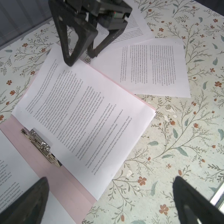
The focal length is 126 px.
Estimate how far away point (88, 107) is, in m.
0.30
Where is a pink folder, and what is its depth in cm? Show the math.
Location: (64, 181)
Edge pixels: (5, 121), (87, 213)
Span in pixels = √((87 − 5)² + (213 − 121)²) = 123 px
Physical span ≈ 30.0 cm
Depth = focal length × physical span / span in pixels = 126 × 30.0 / 123 = 30.7 cm
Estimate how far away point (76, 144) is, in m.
0.30
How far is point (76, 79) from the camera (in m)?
0.31
